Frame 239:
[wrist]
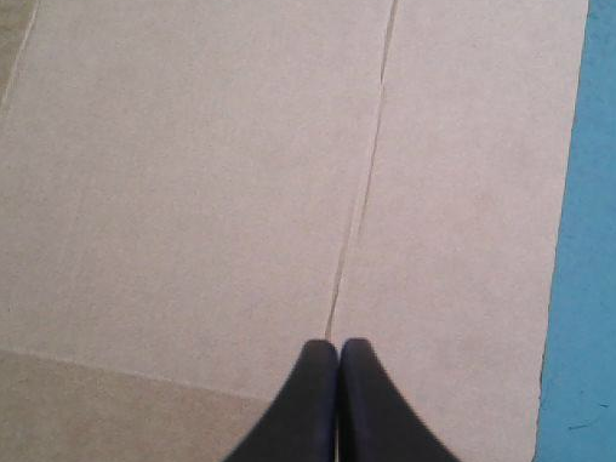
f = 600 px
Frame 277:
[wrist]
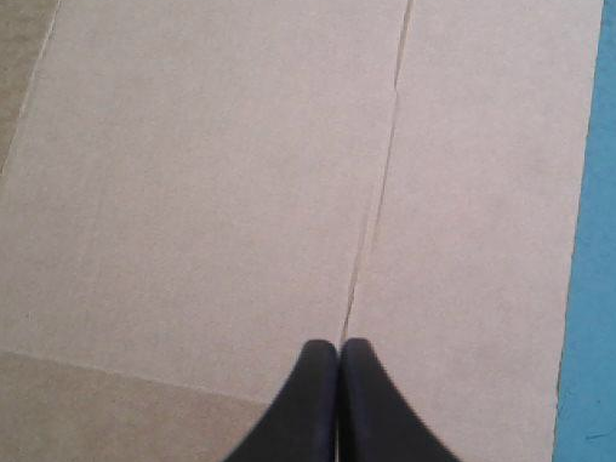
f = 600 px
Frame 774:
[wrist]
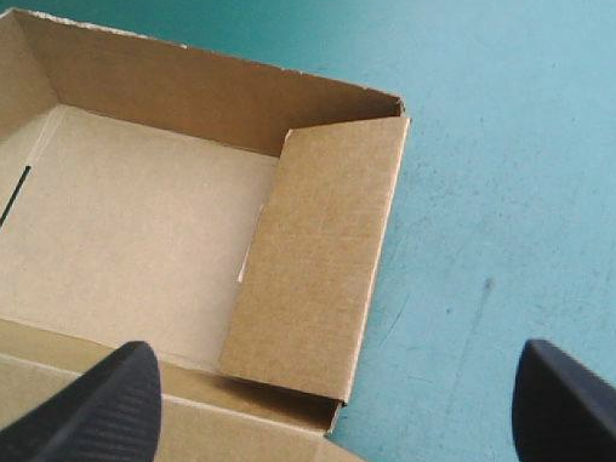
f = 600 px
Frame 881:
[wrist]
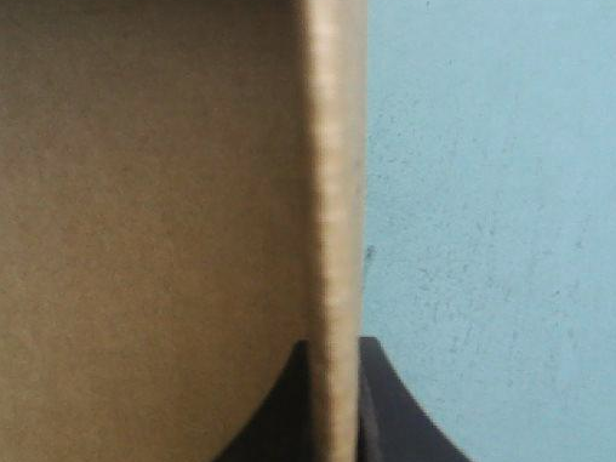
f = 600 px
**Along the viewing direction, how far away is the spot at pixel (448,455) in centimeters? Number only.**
7.9

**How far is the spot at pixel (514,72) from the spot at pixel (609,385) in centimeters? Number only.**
24.0

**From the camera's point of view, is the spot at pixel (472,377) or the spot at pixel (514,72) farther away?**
spot at pixel (514,72)

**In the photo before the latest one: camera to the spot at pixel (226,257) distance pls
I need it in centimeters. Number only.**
44.9

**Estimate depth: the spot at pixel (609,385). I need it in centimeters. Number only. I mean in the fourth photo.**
39.5

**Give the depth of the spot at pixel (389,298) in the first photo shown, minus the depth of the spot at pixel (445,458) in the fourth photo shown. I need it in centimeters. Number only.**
20.9

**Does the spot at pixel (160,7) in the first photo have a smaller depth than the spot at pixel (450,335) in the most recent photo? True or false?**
true

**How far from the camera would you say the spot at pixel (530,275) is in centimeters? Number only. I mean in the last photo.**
41.7

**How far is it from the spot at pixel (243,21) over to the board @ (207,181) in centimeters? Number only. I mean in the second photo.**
9.3

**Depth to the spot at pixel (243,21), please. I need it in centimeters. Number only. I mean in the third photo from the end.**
32.9

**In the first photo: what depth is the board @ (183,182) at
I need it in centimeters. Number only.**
30.3

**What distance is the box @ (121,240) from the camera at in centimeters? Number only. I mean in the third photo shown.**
45.2

